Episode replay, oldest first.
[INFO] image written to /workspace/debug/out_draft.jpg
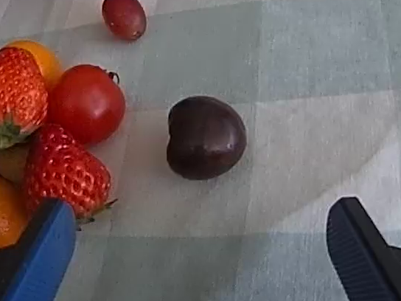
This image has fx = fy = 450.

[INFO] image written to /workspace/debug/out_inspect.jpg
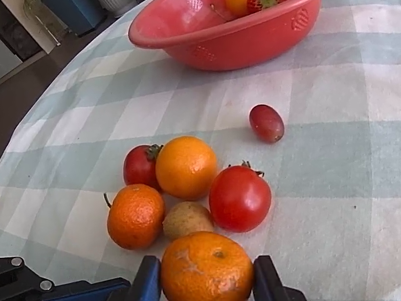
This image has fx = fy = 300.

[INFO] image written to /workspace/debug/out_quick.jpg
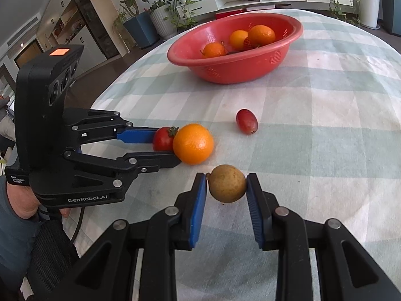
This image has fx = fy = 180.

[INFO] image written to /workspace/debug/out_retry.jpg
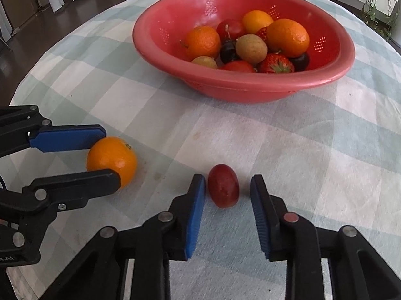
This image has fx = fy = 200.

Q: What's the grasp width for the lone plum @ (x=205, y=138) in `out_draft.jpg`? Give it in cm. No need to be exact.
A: Something like 3cm.
